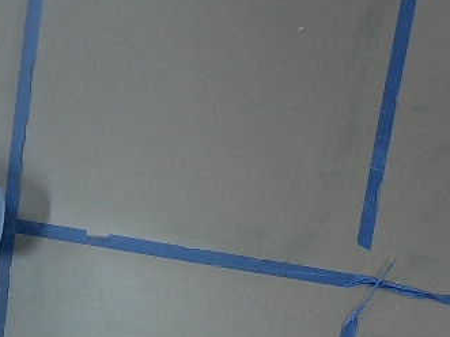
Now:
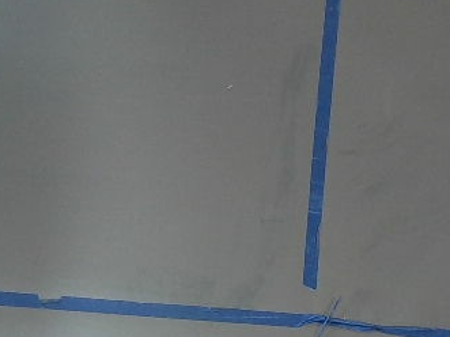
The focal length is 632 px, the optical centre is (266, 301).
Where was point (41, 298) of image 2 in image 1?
[89, 234]
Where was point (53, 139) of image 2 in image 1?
[113, 70]
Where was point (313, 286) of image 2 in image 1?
[367, 246]
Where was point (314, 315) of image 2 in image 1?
[366, 277]
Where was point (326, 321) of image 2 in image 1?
[378, 283]
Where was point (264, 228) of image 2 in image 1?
[322, 182]
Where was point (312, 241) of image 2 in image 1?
[371, 199]
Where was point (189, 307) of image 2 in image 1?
[238, 257]
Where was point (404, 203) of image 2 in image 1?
out of view
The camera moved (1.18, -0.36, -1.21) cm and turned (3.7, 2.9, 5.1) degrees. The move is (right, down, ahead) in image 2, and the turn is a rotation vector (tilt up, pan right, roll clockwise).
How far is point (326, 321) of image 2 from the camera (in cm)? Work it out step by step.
Same point in image 1: (378, 283)
Lens distortion: small
With the camera's turn undone = (378, 283) rotated by (-3.7, -2.9, -5.1) degrees = (345, 315)
Disparity in x = 345 − 326 = 19 px
Pixels from centre = 345 − 266 = 79 px
Depth = (focal length × move right − pixels from centre × move ahead) / disparity = (632 × 1.18 − 79 × (-1.21)) / 19 = (745.76 − (-95.59)) / 19 = 841.35 / 19 = 44.3 cm
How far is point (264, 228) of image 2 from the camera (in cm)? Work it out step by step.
Same point in image 1: (322, 182)
Lens distortion: small
With the camera's turn undone = (322, 182) rotated by (-3.7, -2.9, -5.1) degrees = (281, 221)
Disparity in x = 281 − 264 = 17 px
Pixels from centre = 281 − 266 = 15 px
Depth = (focal length × move right − pixels from centre × move ahead) / disparity = (632 × 1.18 − 15 × (-1.21)) / 17 = (745.76 − (-18.15)) / 17 = 763.91 / 17 = 44.9 cm
